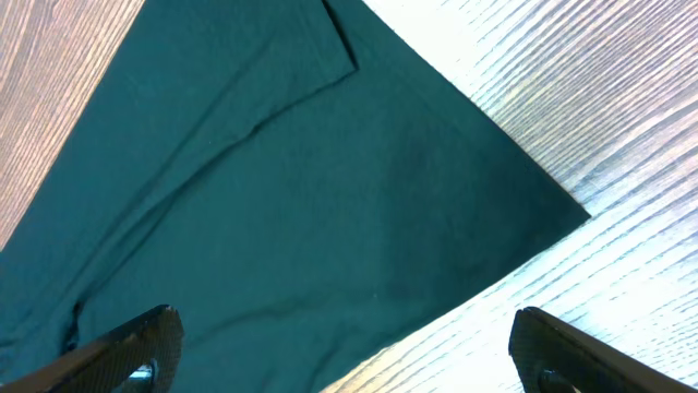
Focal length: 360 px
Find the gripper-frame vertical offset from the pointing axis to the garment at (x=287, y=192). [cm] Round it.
down: 4 cm

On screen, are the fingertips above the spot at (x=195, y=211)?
no

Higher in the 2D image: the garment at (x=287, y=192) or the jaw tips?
the garment at (x=287, y=192)

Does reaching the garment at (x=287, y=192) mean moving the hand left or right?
left

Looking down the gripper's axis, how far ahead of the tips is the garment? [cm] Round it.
18 cm

